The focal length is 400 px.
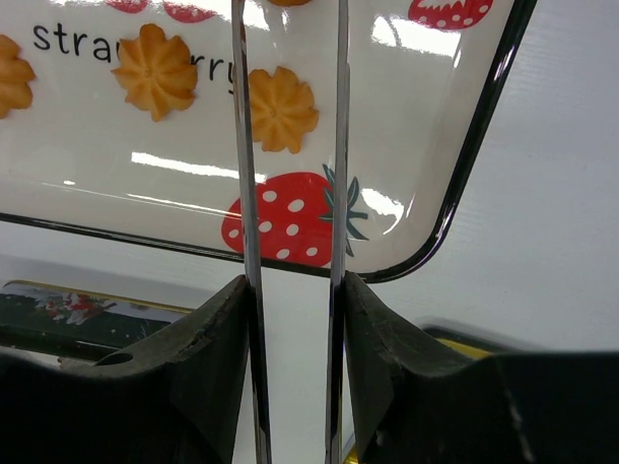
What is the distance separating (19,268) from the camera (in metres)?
0.27

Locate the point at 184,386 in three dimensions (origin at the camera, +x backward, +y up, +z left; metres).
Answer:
(-0.067, -0.026, 0.021)

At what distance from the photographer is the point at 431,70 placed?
0.20 m

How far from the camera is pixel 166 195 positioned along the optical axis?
237mm

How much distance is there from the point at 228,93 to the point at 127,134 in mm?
62

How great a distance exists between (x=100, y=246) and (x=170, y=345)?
20.7 cm

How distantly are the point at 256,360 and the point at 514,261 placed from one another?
18.9cm

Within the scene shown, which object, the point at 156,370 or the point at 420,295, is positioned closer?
the point at 156,370

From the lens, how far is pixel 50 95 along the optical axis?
0.695 ft

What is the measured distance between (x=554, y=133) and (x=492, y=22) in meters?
0.07

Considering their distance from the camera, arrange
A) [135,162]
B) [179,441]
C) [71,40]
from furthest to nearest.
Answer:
[135,162] → [71,40] → [179,441]

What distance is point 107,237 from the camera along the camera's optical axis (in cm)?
23.6

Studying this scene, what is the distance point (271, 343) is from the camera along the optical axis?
294 mm

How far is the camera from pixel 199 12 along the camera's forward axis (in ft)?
0.63

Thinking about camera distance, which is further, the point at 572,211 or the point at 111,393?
the point at 572,211

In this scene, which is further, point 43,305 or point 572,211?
point 43,305

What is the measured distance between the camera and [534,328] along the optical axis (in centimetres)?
27.8

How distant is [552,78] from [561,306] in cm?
15.2

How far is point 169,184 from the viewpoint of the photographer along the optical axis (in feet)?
0.77

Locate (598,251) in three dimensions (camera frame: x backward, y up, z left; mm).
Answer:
(-247, -12, -180)

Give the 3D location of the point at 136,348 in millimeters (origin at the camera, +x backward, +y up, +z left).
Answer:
(-82, -24, 36)

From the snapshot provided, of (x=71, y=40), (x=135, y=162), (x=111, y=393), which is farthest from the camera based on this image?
(x=135, y=162)
